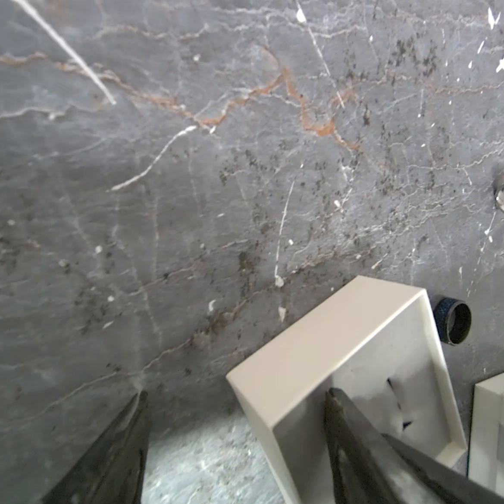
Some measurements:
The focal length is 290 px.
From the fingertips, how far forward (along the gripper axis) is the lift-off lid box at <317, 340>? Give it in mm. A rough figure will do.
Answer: 15 mm
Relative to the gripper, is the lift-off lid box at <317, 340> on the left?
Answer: no
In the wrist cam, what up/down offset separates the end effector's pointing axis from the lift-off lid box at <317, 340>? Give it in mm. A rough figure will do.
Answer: up by 15 mm
